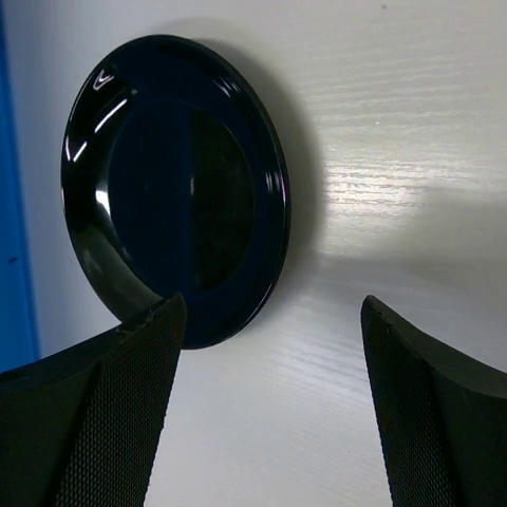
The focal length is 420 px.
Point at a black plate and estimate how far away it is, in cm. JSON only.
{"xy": [177, 190], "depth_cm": 20.6}
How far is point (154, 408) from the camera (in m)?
0.114
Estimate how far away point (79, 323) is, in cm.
28.0
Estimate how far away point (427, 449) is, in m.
0.077
